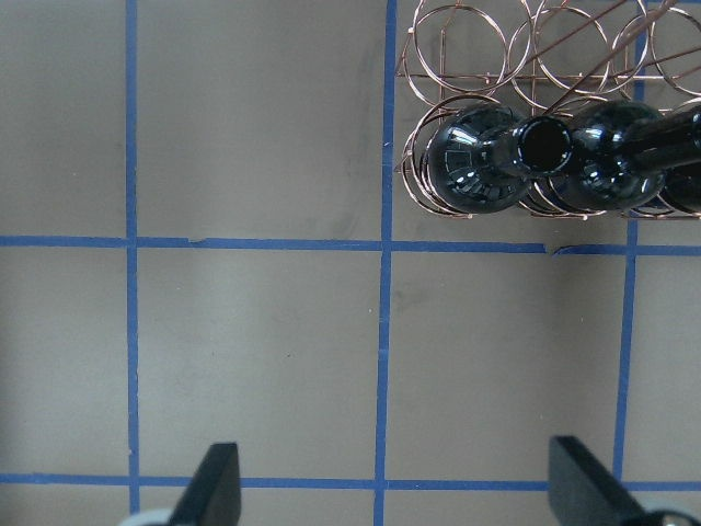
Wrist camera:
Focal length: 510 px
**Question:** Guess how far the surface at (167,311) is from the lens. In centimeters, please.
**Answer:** 49.2 cm

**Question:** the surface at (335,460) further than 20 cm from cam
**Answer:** Yep

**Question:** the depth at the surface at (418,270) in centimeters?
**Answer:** 49.1 cm

